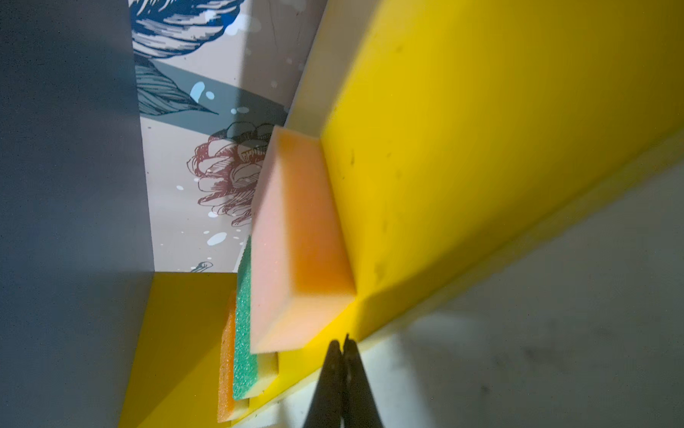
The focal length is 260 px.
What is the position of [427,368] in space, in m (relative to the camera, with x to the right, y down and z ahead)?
(0.029, 0.049, 0.090)

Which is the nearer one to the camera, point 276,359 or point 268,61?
point 276,359

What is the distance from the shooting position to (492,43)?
6.5cm

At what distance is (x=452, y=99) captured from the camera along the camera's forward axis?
0.247 feet

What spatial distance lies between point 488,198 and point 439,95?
0.116ft

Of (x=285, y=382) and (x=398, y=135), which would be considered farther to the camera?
(x=285, y=382)

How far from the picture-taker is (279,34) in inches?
10.97

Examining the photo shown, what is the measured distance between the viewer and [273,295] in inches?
4.57

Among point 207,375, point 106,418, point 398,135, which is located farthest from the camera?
point 207,375

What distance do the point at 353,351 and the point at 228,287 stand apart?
1.276 ft

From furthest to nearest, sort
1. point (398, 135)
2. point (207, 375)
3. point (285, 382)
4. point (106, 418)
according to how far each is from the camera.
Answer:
point (207, 375)
point (106, 418)
point (285, 382)
point (398, 135)

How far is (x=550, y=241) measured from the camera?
0.200ft

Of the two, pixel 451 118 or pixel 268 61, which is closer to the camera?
pixel 451 118

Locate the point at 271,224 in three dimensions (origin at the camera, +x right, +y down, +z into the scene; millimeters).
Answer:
(-36, 5, 133)

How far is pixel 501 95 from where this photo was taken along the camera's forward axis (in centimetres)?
6.3

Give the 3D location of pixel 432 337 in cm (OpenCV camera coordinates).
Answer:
(3.1, 3.9, 8.9)

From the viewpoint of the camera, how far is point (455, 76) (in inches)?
2.94

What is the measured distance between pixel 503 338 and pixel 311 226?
8.0 centimetres

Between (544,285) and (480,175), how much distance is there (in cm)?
2.8

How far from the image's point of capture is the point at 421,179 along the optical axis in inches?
3.30

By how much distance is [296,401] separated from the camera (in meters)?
0.186

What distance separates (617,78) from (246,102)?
0.363 m

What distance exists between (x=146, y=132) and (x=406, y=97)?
1.324 feet
